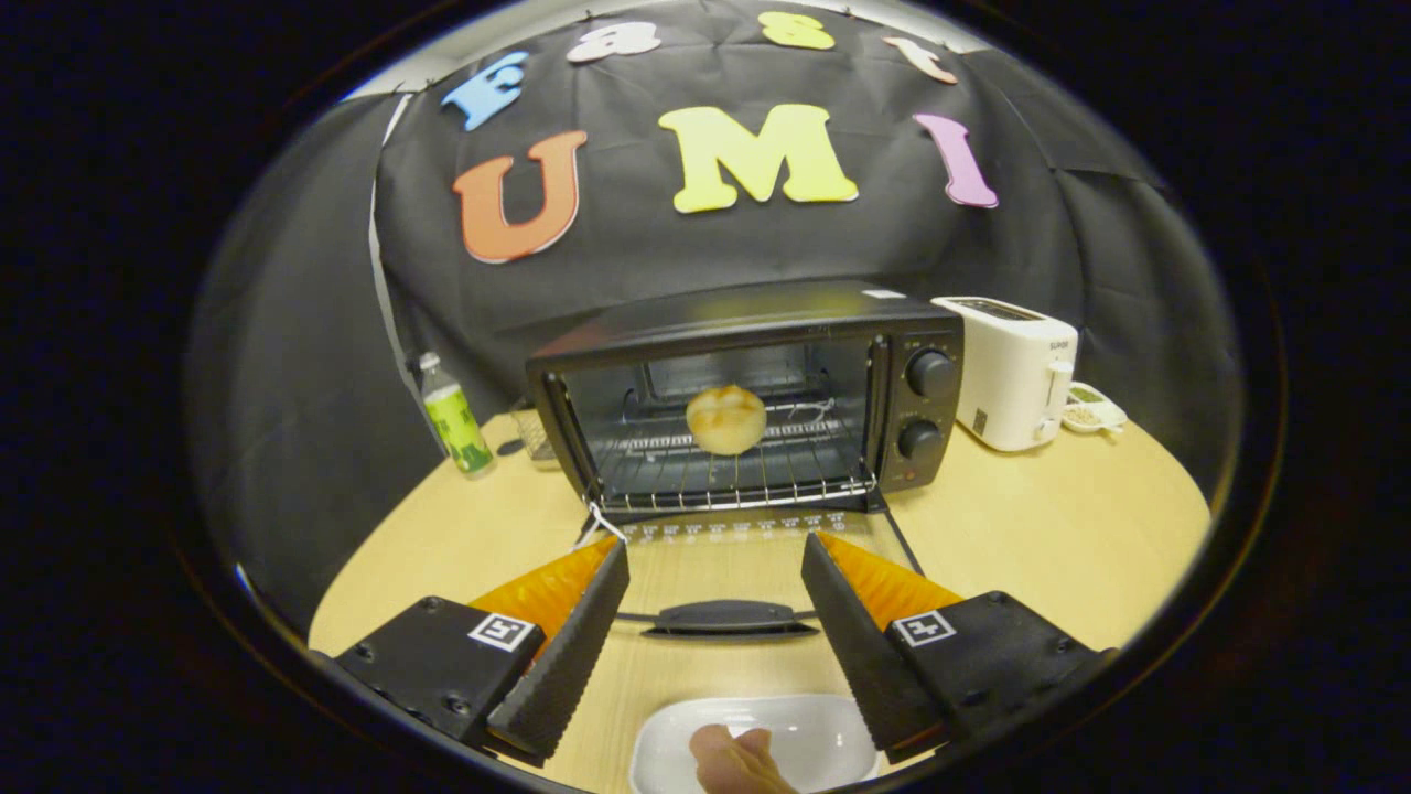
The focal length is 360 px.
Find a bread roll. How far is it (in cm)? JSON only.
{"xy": [728, 409], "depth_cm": 29.2}
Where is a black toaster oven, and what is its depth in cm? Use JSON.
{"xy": [850, 371], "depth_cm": 29.1}
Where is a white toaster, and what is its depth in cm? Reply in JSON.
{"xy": [1016, 420], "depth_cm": 28.4}
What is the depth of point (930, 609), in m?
0.075
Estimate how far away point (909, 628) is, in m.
0.062
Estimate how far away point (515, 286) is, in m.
0.574
